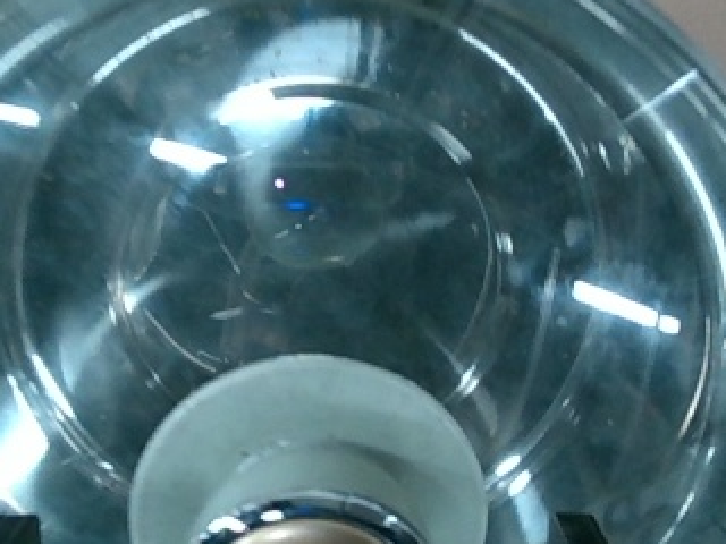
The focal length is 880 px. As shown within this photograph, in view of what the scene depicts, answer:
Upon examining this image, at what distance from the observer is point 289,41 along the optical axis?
0.208m

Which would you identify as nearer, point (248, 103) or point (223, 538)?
point (223, 538)

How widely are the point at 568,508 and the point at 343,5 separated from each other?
14.8 cm

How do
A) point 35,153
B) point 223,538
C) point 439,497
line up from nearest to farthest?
1. point 223,538
2. point 439,497
3. point 35,153

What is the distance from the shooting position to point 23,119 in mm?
200

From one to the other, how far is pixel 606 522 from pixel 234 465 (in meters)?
0.124

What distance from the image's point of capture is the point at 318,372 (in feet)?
0.554

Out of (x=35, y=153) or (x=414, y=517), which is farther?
(x=35, y=153)

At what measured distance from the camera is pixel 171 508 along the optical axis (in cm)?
16.7

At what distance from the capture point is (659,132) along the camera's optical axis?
0.200 m

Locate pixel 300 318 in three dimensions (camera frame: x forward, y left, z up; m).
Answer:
(0.247, 0.017, -0.013)

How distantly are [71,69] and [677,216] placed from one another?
0.146m

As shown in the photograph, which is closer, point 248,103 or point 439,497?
point 439,497

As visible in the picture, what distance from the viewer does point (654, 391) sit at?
9.20 inches

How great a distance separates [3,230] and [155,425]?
69 millimetres

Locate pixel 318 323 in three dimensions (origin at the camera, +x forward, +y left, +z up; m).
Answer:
(0.247, 0.012, -0.014)

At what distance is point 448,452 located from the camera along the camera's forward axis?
0.571 feet

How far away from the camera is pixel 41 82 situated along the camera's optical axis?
195mm

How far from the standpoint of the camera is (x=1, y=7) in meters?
0.176

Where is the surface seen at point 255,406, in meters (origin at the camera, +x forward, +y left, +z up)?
(0.167, 0.020, -0.025)

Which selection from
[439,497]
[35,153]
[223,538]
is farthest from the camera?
[35,153]

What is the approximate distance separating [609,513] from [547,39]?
0.130 m

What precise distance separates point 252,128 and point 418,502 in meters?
0.104
